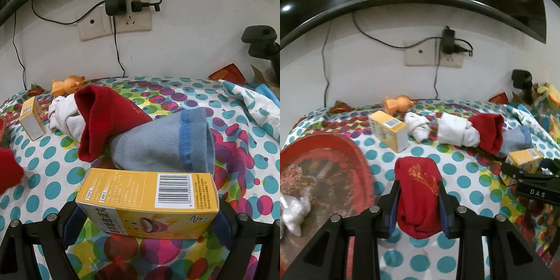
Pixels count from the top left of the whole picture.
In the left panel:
How far is pixel (186, 44) from me, looking through this camera in inches? 9.3 inches
What is the depth value of the yellow box near (147, 199) in inches? 3.0 inches
Taking pixel (170, 174) as the reference, how far behind it is pixel (221, 53) in depth in inches? 5.6 inches
Identify the one closer to the camera: pixel (54, 206) or pixel (147, 268). pixel (147, 268)
So is the grey-blue sock near (161, 144) further from the camera than 1.7 inches, would you say? yes
